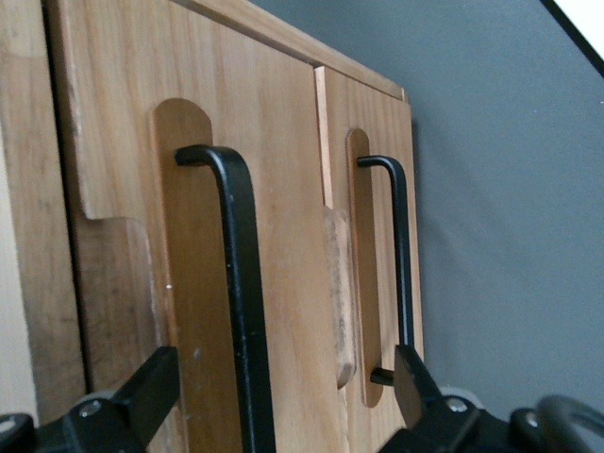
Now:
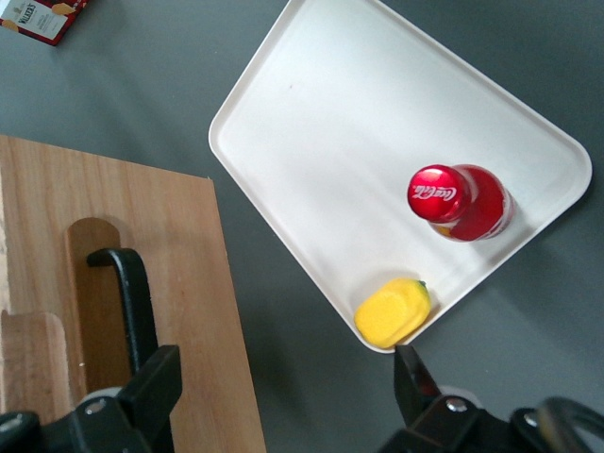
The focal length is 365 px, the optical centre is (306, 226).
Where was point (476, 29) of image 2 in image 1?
out of view
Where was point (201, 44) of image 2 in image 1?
out of view
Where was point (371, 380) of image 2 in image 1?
out of view
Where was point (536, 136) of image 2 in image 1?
out of view
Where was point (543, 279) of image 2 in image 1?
out of view
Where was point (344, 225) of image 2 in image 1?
out of view
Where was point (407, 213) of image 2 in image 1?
out of view
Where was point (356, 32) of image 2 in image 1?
out of view
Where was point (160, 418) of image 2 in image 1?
on the gripper
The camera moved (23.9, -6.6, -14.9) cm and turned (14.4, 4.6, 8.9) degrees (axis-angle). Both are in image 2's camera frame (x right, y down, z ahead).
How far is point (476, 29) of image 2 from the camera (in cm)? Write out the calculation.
In image 1: out of view, so can't triangulate
Depth ≈ 33.9 cm
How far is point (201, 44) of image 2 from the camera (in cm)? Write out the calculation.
In image 1: out of view, so can't triangulate
Depth ≈ 52.8 cm
